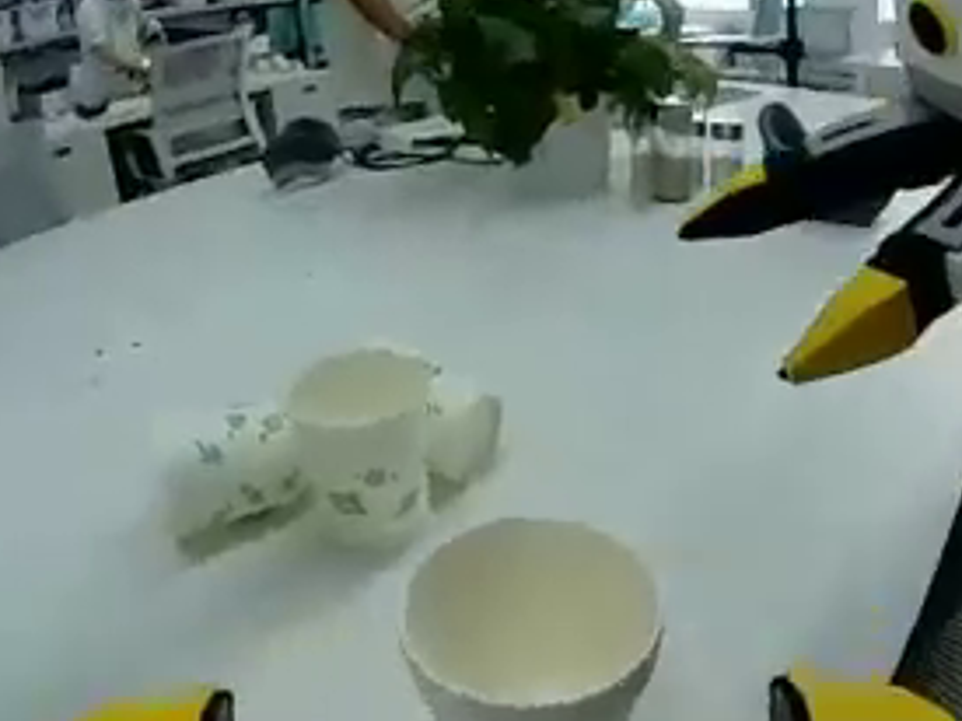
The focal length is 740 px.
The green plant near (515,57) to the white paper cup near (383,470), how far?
About 59.6 cm, straight-line.

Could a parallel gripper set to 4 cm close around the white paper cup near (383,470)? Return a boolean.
False

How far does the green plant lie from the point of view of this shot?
78.9 cm from the camera.

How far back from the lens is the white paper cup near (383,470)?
33.3 cm from the camera.

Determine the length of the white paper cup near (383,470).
I'd guess 9.7 cm.

